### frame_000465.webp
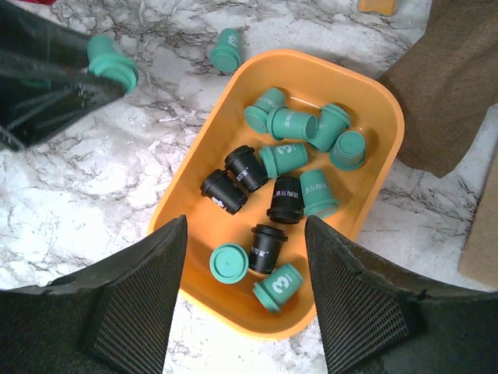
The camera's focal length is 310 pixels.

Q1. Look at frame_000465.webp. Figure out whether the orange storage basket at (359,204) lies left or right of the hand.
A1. Right.

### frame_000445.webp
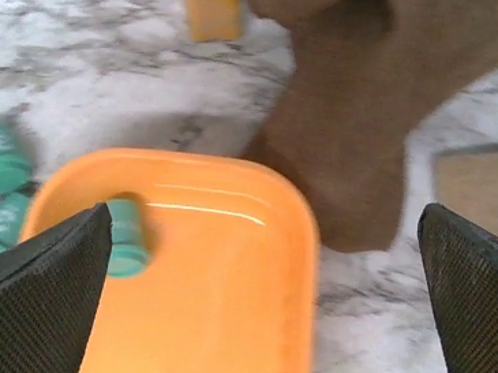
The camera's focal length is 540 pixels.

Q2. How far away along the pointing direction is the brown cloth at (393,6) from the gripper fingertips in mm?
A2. 140 millimetres.

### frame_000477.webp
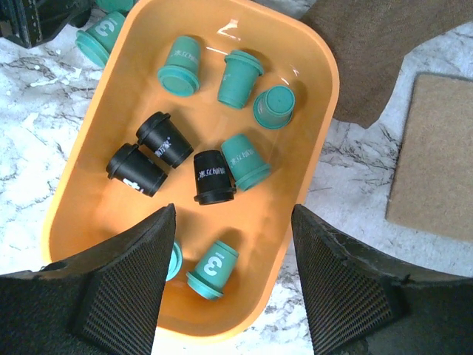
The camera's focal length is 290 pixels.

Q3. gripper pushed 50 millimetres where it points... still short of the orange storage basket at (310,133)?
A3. Yes.

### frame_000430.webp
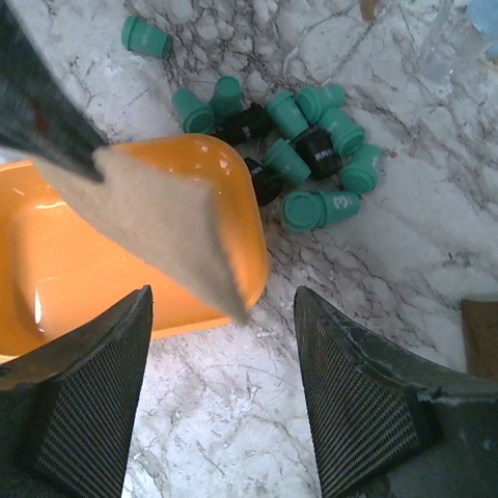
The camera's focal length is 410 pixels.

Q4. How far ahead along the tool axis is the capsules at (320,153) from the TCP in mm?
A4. 234 millimetres.

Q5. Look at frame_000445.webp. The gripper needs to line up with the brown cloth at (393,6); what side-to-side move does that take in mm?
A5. 64 millimetres to the right.

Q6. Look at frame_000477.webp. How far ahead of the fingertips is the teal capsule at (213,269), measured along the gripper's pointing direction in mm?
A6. 12 millimetres.

